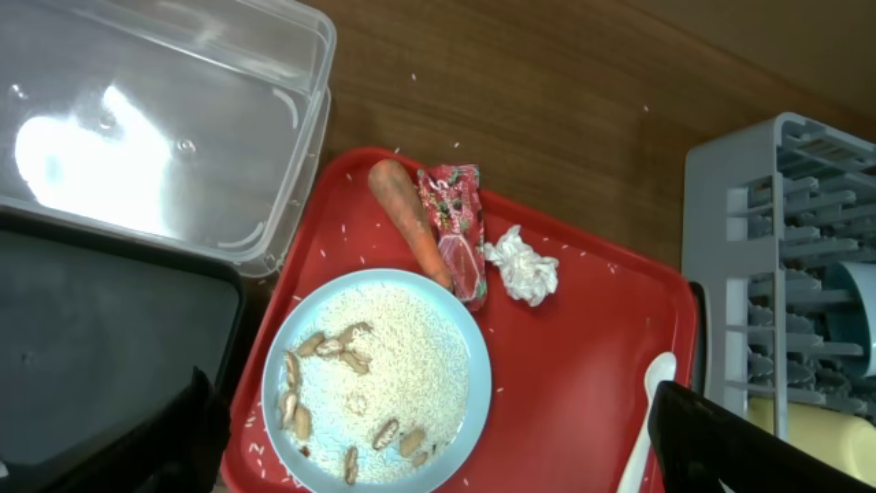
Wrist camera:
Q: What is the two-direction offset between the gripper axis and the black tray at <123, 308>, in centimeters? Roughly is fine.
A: Aligning the claw with the black tray at <123, 308> in the tool frame takes 23 centimeters left and 11 centimeters down.
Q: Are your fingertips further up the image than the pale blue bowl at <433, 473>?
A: Yes.
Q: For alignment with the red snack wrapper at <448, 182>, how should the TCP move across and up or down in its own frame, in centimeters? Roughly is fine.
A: To line the gripper up with the red snack wrapper at <448, 182> in its own frame, it should move 1 centimeter right and 5 centimeters down.
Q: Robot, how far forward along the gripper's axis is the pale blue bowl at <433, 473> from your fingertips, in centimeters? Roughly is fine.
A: The pale blue bowl at <433, 473> is 17 centimeters ahead.
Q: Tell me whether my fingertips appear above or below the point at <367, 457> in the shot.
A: In the shot, the fingertips are above the point at <367, 457>.
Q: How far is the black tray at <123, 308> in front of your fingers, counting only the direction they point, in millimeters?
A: 200 millimeters or so.
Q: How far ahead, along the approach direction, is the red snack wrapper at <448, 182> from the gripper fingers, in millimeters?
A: 314 millimeters in the pointing direction.
